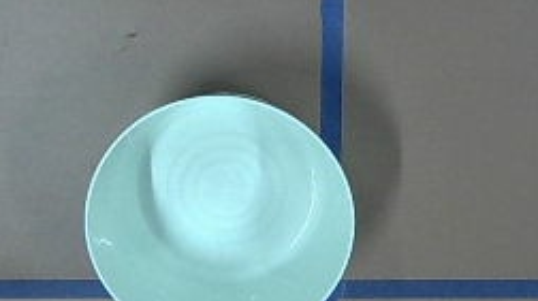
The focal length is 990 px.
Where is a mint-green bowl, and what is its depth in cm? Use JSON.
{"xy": [216, 197], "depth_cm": 47.8}
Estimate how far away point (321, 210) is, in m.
0.465
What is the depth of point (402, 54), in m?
0.464
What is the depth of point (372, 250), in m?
0.488
